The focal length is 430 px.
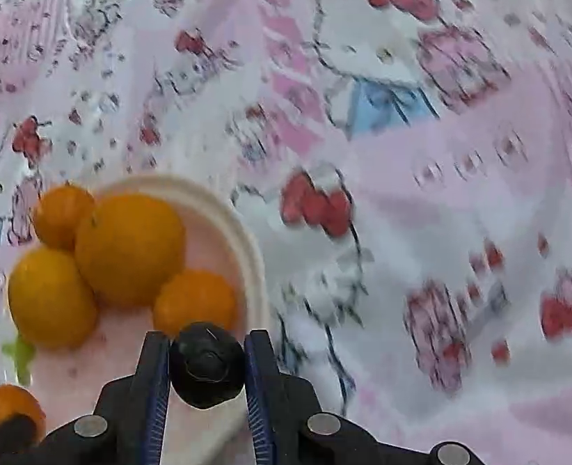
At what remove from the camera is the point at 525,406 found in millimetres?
161

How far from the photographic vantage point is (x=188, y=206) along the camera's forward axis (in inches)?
9.43

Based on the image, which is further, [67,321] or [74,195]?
[74,195]

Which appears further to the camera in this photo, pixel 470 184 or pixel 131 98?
pixel 131 98

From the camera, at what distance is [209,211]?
0.233 metres

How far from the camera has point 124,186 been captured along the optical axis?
258mm

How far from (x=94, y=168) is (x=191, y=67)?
0.337 feet

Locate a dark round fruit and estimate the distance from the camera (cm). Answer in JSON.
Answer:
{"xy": [207, 365], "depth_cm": 11.1}

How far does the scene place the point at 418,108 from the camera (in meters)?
0.219

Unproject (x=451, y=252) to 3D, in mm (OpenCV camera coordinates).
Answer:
(77, 9, 187)

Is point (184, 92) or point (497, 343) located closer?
point (497, 343)

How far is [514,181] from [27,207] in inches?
13.00

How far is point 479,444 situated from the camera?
0.162m

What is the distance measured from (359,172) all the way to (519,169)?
0.272 ft

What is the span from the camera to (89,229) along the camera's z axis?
0.215 m

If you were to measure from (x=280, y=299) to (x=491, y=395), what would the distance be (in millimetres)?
114

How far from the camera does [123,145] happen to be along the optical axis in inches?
11.15

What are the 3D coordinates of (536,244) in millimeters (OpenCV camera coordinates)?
(119, 5, 177)
